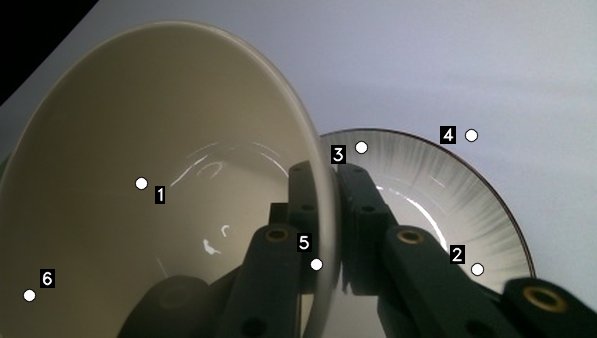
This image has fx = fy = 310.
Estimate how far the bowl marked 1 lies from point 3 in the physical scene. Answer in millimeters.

141 mm

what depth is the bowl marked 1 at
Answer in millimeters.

160 mm

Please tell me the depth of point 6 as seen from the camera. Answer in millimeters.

131 mm

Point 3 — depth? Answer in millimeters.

217 mm

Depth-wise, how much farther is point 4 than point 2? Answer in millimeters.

46 mm

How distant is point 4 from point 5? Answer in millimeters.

193 mm

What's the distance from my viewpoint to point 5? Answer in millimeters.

75 mm

